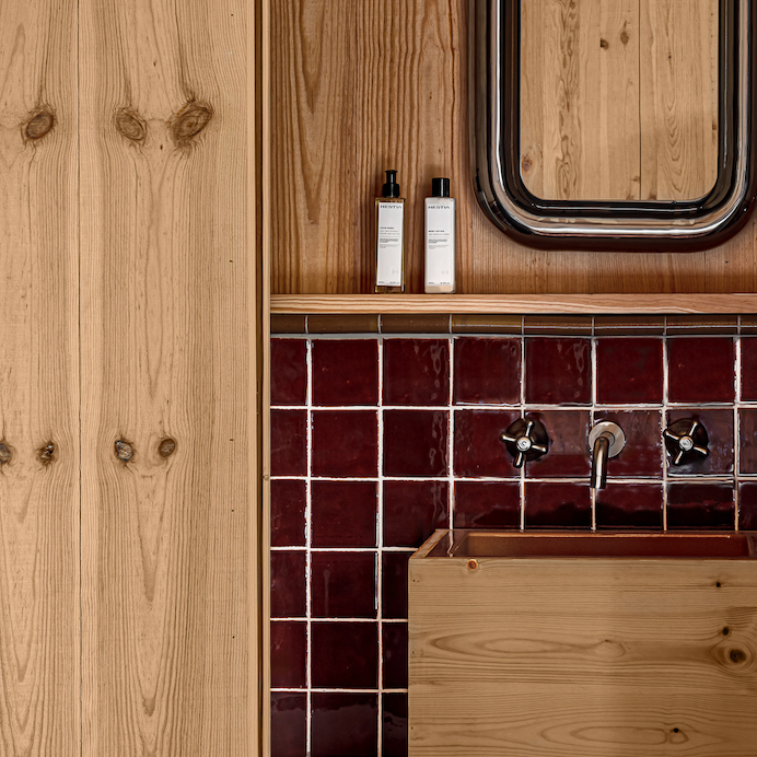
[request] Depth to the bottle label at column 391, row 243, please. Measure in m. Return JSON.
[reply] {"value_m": 2.5}
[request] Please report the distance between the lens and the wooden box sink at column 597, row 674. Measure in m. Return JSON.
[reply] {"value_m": 2.3}
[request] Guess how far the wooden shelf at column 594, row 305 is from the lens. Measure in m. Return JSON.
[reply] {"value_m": 2.4}
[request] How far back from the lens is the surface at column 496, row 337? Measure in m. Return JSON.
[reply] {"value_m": 2.6}
